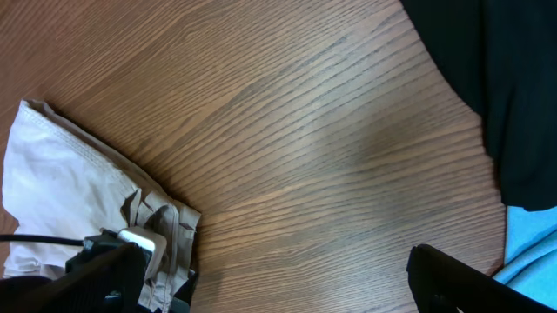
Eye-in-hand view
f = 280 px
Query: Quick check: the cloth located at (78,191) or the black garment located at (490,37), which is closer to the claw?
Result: The black garment is the closer one.
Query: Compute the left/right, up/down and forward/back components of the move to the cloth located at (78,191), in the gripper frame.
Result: Measured from the fingertips in gripper coordinates, the cloth located at (78,191) lies 23.9 cm to the left, 10.8 cm down and 21.4 cm forward.
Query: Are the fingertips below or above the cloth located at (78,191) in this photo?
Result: The fingertips appear below the cloth located at (78,191) in the photo.
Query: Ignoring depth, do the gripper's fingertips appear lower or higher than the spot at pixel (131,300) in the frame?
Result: In the frame, the gripper's fingertips appear higher than the spot at pixel (131,300).
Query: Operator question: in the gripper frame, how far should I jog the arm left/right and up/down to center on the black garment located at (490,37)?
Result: Move 17.0 cm to the right and 6.4 cm up.
